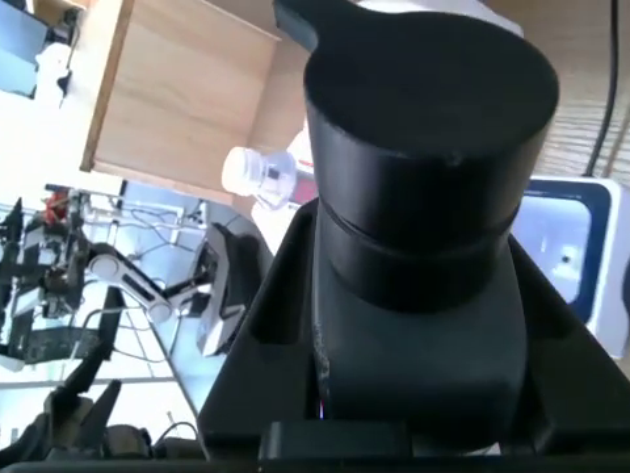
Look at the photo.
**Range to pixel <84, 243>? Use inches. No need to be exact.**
71in

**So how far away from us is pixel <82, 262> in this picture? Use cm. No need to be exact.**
170cm

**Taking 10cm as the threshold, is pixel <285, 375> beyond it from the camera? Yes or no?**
No

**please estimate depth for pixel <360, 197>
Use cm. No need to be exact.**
6cm

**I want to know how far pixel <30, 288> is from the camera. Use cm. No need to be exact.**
158cm

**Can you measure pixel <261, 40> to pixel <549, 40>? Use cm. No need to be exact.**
55cm

